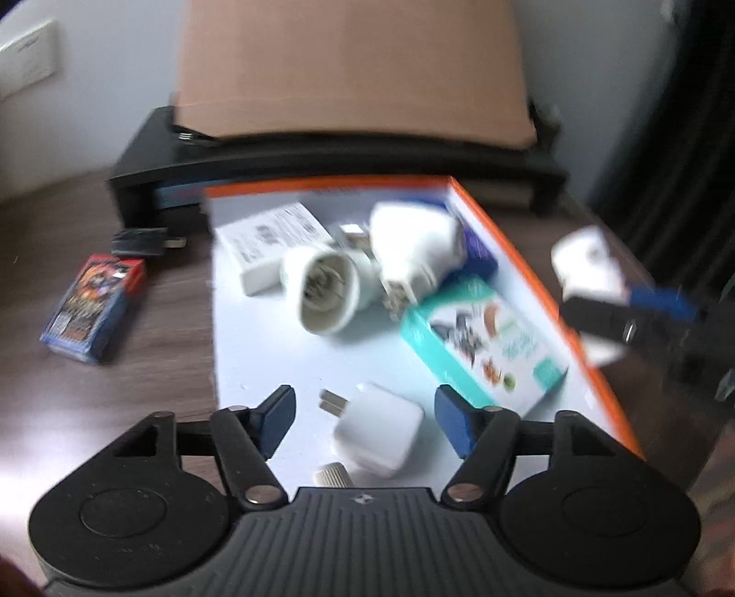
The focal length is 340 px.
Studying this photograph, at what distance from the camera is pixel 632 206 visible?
0.648m

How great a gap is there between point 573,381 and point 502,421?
0.154 metres

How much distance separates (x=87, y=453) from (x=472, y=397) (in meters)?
0.247

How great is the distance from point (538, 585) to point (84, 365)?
0.899 feet

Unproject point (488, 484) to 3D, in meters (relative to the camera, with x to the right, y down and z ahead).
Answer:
(0.025, 0.036, 0.062)

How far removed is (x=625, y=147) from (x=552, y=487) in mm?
955

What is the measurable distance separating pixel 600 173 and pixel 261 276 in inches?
35.13

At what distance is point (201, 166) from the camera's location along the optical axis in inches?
9.06

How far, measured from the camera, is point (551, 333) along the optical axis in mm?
223

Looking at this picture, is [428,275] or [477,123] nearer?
[428,275]

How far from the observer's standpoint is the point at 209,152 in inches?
9.36

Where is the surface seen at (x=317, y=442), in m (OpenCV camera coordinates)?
(-0.028, 0.074, 0.187)

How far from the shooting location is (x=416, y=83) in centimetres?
29.1

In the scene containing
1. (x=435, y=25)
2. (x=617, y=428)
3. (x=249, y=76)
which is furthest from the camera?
(x=435, y=25)

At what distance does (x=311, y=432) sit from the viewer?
0.623 ft

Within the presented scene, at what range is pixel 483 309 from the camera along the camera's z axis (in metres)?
0.228

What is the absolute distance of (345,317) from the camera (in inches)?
8.60

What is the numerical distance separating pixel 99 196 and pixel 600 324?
48.6cm

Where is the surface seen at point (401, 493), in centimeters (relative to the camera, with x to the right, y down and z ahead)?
(0.7, 3.5, 6.0)

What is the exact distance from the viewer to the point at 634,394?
24.5 centimetres

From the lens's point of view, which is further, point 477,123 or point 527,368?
point 477,123

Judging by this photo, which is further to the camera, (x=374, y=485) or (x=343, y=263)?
(x=343, y=263)

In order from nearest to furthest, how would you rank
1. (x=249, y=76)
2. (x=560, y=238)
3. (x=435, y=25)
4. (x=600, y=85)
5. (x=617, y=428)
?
(x=617, y=428) < (x=249, y=76) < (x=435, y=25) < (x=560, y=238) < (x=600, y=85)
